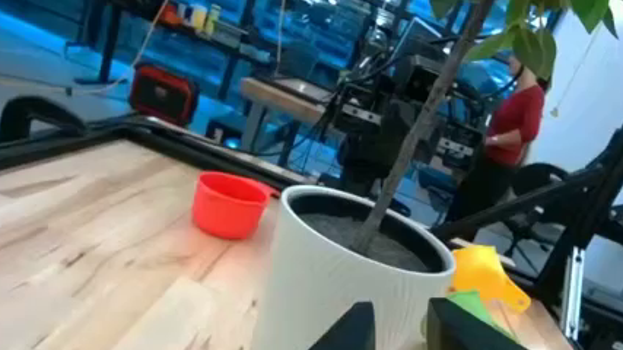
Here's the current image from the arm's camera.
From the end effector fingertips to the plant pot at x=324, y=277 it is 176mm.
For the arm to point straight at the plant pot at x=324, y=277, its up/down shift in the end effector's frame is 64mm down.
